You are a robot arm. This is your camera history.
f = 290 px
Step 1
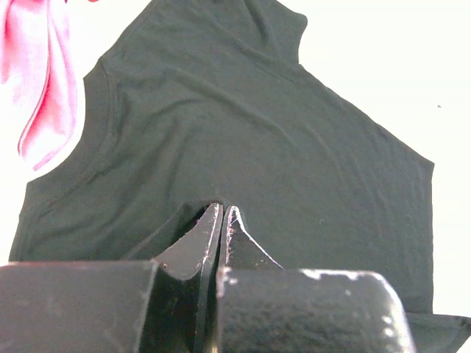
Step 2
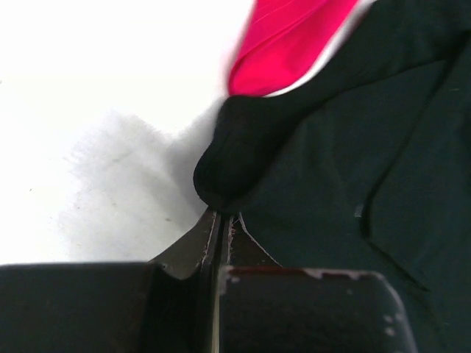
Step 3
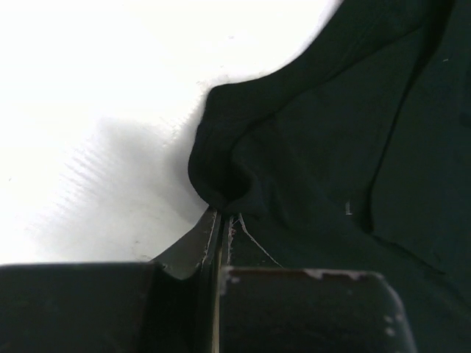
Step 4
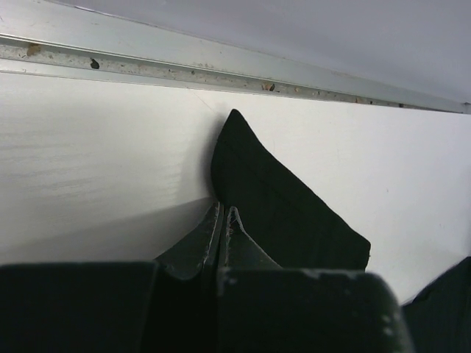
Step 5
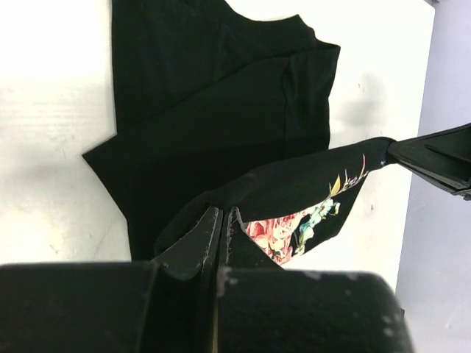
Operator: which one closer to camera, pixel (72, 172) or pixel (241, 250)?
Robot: pixel (241, 250)
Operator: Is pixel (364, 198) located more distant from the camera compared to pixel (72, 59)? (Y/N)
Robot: Y
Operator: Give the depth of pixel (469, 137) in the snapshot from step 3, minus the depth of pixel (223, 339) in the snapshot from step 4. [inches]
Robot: 9.3 inches
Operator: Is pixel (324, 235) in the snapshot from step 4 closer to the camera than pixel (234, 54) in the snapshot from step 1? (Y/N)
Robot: Y
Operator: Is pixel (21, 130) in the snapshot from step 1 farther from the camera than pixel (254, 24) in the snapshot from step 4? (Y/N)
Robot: Y
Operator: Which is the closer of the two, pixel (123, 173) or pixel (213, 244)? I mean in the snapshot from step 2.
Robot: pixel (213, 244)
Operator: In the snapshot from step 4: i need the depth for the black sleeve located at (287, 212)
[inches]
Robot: about 7.8 inches
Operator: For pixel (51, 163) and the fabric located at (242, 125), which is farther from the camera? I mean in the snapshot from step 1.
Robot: the fabric located at (242, 125)
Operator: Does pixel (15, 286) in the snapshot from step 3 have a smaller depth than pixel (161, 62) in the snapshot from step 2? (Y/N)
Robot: Y
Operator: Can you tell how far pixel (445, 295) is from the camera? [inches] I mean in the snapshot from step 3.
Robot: about 11.7 inches
